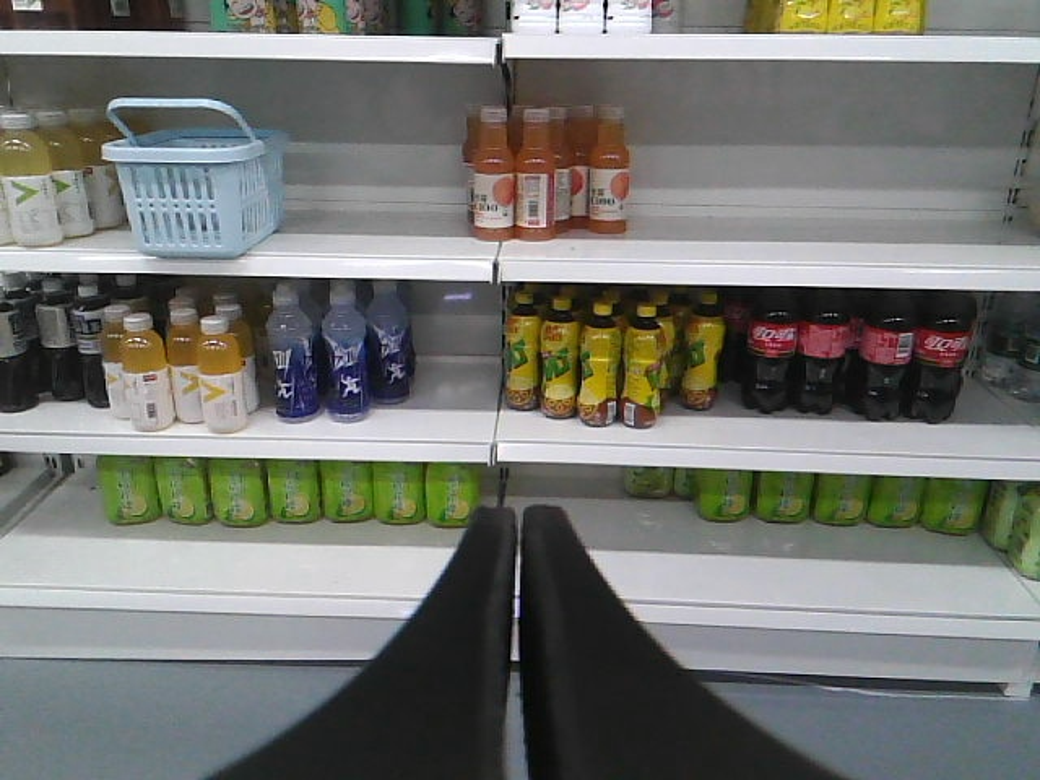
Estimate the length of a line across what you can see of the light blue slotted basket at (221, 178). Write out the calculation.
Actual size ~ 21.1 cm
Edges: (117, 178), (283, 178)
Size in the image = 283 - 117 = 166 px
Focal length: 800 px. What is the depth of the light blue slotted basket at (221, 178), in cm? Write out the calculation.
Distance = focal length * actual size / size in the image = 800 * 21.1 / 166 = 101.7 cm
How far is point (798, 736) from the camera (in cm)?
124.9
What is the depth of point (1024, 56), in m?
1.020
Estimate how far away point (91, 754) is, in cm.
114.1
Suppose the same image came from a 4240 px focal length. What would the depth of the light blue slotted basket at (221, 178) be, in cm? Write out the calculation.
Distance = focal length * actual size / size in the image = 4240 * 21.1 / 166 = 538.9 cm
